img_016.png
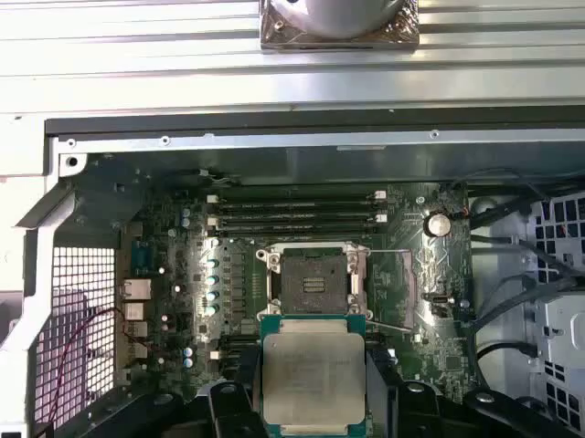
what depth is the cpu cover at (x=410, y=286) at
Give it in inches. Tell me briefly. 12.8 in, roughly.
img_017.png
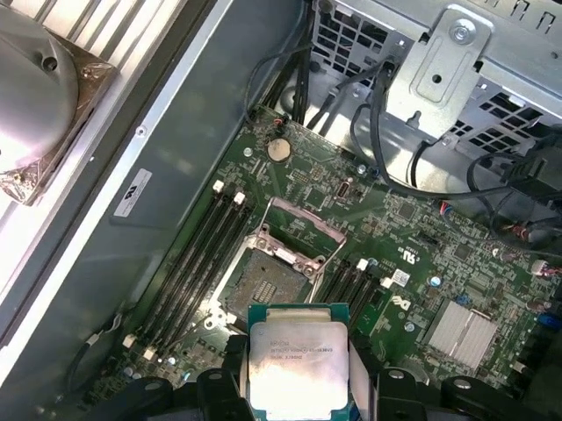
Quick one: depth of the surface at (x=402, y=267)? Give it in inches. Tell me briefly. Approximately 11.7 in.
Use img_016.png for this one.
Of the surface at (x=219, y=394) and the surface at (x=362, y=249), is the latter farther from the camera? Yes
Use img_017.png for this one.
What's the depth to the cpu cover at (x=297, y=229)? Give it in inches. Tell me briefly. Roughly 11.9 in.
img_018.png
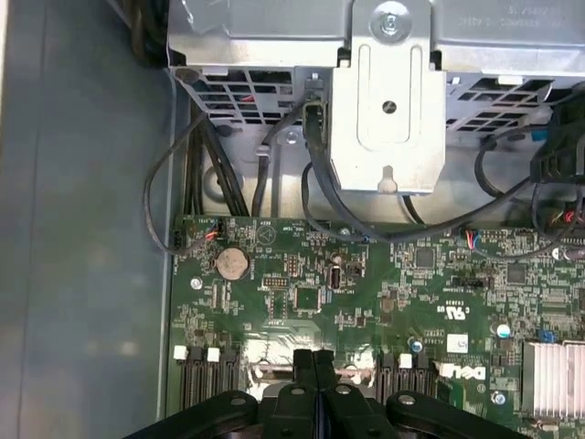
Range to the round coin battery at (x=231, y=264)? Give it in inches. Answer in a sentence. I'd estimate 9.0 in.
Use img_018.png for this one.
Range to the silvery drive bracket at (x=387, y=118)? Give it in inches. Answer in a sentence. It's 6.0 in away.
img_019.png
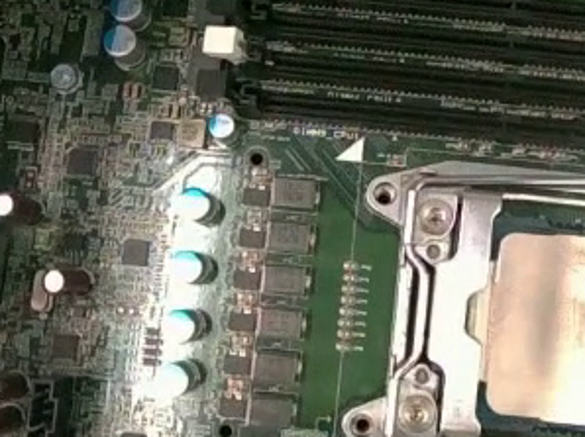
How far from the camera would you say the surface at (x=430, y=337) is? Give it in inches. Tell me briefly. Maybe 7.1 in.
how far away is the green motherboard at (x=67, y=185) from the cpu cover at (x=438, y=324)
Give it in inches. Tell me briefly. 3.8 in
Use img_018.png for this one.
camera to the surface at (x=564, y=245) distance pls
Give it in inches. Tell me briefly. Around 8.8 in.
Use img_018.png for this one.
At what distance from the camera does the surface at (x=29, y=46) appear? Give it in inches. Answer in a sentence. The camera is 4.3 in from the surface at (x=29, y=46).
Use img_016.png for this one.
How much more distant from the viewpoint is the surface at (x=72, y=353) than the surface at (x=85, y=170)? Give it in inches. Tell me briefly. Around 1.6 in deeper.
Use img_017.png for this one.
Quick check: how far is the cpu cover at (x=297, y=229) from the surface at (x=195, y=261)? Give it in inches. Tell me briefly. Somewhere around 3.6 in.
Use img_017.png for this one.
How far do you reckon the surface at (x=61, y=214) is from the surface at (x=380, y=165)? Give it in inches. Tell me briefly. Estimated: 8.5 in.
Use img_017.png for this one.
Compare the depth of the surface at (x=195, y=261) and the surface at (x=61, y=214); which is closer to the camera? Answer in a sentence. Pretty sure it's the surface at (x=61, y=214).
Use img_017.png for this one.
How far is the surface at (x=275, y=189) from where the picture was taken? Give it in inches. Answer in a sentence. The depth is 12.0 in.
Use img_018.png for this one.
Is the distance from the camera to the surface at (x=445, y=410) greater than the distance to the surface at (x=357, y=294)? No
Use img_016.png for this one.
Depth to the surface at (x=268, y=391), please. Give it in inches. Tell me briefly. Maybe 6.1 in.
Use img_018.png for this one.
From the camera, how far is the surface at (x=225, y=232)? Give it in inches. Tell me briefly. Looks like 9.3 in.
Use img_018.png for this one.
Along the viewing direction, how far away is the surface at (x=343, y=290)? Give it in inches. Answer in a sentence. The surface at (x=343, y=290) sits about 9.1 in away.
